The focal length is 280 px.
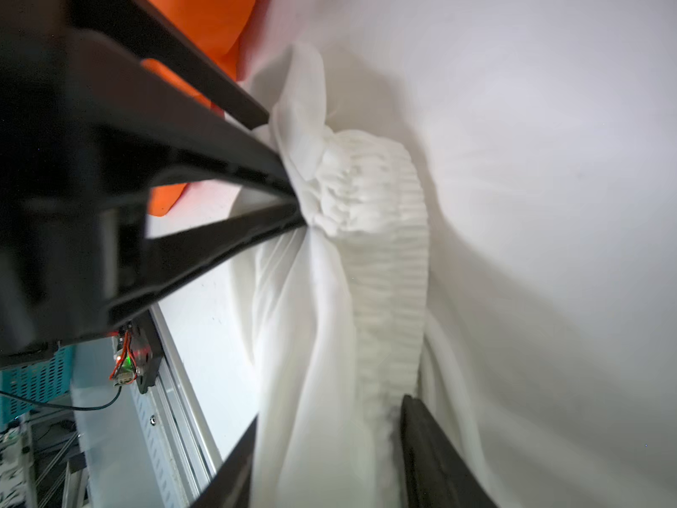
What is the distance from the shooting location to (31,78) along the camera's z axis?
46 millimetres

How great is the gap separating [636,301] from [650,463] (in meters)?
0.040

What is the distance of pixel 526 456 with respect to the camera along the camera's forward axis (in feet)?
0.301

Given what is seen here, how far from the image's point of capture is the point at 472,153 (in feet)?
0.309

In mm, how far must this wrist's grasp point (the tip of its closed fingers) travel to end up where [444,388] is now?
40

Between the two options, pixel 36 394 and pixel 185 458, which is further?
pixel 36 394

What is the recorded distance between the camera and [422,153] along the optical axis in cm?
10.5

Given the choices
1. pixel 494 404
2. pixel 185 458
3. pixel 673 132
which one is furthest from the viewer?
pixel 185 458

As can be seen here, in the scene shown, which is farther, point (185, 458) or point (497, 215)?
point (185, 458)

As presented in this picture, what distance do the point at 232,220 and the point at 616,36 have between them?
0.118m

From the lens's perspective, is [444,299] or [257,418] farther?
[444,299]

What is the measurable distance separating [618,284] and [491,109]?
5.8cm

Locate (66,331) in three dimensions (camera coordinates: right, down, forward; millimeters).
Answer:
(-65, 17, 68)

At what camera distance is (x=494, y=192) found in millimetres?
91

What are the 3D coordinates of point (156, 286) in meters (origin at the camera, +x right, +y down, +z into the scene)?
(-0.051, 0.008, 0.079)

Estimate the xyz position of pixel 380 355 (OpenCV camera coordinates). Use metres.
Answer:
(0.014, 0.031, 0.094)

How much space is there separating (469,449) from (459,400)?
0.016 meters

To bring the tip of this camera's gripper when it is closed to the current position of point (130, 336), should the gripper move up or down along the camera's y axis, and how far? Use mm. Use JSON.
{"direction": "down", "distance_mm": 37}

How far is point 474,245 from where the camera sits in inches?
3.83

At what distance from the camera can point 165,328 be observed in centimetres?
28.8

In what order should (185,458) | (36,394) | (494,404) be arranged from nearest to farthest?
(494,404) → (185,458) → (36,394)

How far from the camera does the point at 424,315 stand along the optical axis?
0.102 metres

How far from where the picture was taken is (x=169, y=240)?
87 millimetres

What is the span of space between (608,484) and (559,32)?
11.8 centimetres

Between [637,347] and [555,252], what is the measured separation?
0.094ft

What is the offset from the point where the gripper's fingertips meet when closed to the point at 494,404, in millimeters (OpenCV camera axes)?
(53, -3, 2)

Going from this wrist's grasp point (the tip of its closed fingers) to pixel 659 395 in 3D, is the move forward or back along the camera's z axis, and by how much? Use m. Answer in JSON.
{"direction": "back", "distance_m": 0.023}
